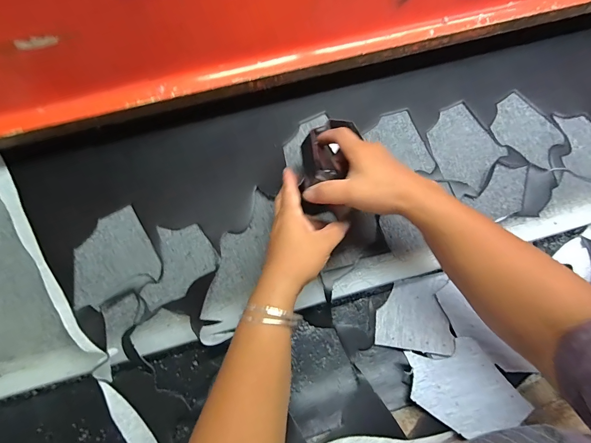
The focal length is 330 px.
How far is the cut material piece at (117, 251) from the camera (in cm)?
42.3
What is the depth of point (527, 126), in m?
0.510
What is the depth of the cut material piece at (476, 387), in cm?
38.6
